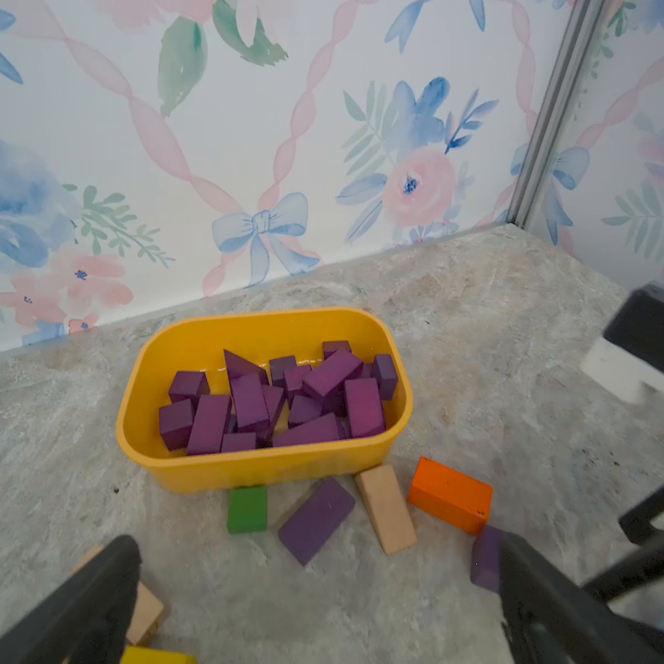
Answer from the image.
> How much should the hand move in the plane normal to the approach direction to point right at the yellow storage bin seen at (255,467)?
The gripper should go 5.0 cm to the left and 12.9 cm down.
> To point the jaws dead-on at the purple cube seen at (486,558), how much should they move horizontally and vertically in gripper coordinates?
The sideways and vertical offset from the gripper's axis to the purple cube seen at (486,558) is 11.8 cm to the right and 16.1 cm down.
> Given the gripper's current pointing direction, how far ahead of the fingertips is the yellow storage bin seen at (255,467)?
Looks like 15.4 cm.
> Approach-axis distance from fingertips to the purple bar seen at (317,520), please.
13.7 cm ahead.
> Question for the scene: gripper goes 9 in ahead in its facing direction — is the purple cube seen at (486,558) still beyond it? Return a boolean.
False
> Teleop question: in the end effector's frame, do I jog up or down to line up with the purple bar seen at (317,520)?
To aim directly at the purple bar seen at (317,520), the end effector must shift, in its own frame, down.
